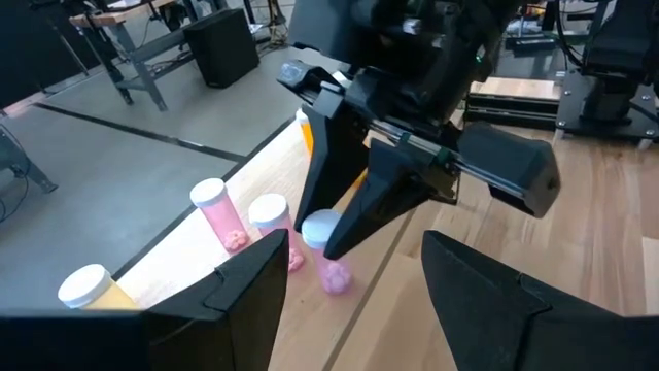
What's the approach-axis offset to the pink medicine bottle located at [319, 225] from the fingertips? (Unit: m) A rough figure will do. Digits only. 0.09
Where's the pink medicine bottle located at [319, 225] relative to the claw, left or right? left
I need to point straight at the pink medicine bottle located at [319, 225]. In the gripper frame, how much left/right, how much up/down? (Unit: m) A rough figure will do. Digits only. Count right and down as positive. [-0.02, 0.03]
